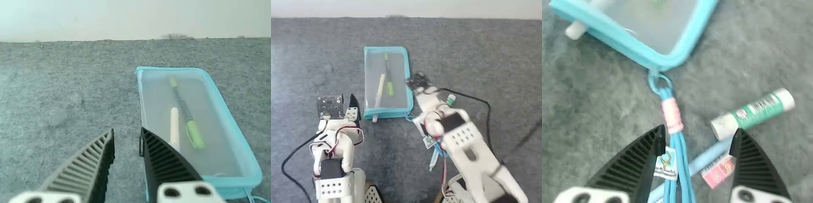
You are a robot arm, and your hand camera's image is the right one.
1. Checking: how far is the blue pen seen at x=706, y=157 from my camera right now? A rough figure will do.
Around 19 cm.
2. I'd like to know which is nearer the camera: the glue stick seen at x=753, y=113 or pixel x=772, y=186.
Closer: pixel x=772, y=186
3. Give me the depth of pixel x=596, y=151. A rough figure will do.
Pixel x=596, y=151 sits about 19 cm away.
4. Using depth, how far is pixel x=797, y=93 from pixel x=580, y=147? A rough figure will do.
roughly 23 cm
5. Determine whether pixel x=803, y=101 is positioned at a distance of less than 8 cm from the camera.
No
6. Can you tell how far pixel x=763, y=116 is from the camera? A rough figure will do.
I'd estimate 18 cm.
